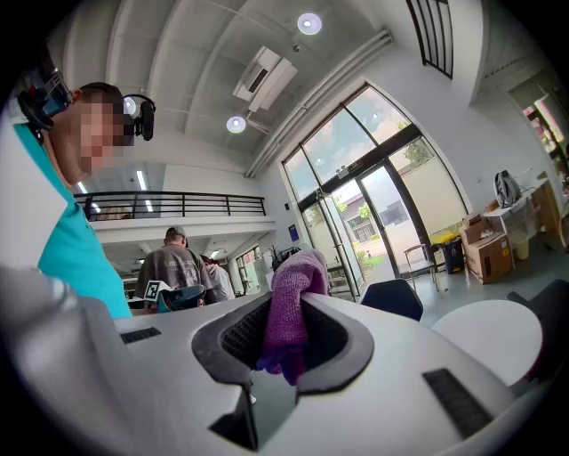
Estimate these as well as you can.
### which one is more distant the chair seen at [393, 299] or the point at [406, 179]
That would be the point at [406, 179].

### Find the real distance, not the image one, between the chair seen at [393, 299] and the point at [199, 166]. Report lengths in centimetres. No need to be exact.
About 527 centimetres apart.

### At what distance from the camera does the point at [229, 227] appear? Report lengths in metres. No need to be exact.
Estimated at 3.54 metres.

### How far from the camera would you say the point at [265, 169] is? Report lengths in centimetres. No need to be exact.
About 486 centimetres from the camera.

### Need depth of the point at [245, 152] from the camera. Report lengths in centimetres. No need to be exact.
Approximately 509 centimetres.

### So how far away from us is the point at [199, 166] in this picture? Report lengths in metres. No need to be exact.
Its depth is about 3.73 metres.

